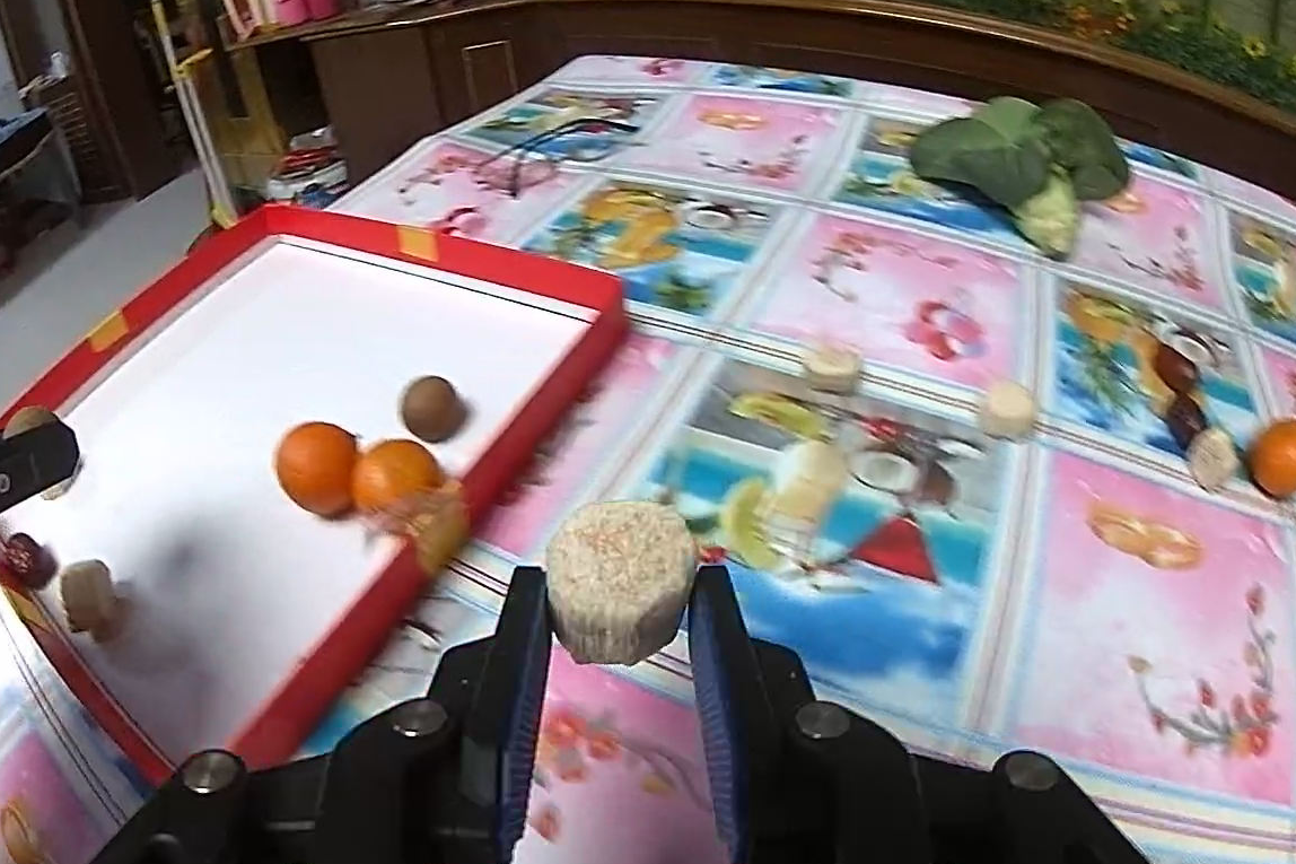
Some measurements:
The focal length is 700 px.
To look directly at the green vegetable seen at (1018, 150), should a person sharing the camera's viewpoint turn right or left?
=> right
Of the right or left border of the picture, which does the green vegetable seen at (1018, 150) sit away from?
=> left
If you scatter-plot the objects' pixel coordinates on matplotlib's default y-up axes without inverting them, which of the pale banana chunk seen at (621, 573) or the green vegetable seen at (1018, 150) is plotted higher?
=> the pale banana chunk
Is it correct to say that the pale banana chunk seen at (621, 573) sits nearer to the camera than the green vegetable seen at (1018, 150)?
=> yes
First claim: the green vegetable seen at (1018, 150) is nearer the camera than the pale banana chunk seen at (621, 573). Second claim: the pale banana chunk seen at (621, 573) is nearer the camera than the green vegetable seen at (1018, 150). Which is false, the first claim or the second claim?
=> the first claim
